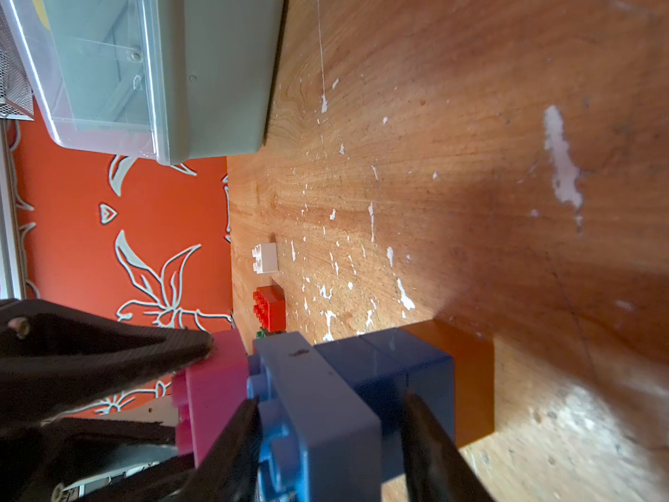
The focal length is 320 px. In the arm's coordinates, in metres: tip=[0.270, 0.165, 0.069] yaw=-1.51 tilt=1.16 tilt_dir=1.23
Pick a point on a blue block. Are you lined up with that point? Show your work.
Blue block: pixel (320, 426)
Spot straight below the gripper: (436, 383)
Gap right in the picture ~ 0.018 m (measured in the arm's xy plane; from this camera angle, the point appears left of the landing spot)
Gap up in the picture ~ 0.011 m (measured in the arm's xy plane; from this camera angle, the point appears below the landing spot)
Picture right, in the arm's axes = (cos(yaw), sin(yaw)) = (cos(-1.51), sin(-1.51)) = (0.061, -0.998)
Picture up, in the arm's axes = (-sin(yaw), cos(yaw)) = (0.998, 0.061)
Move = gap right * picture right + gap up * picture up = 0.018 * (0.061, -0.998) + 0.011 * (0.998, 0.061) = (0.012, -0.017) m
New position = tip + move = (0.270, 0.165) + (0.012, -0.017) = (0.282, 0.148) m
Distance to move = sqrt(0.012**2 + (-0.017)**2) = 0.021 m
Lined up (within 0.02 m)? 0.021 >= 0.02, so no
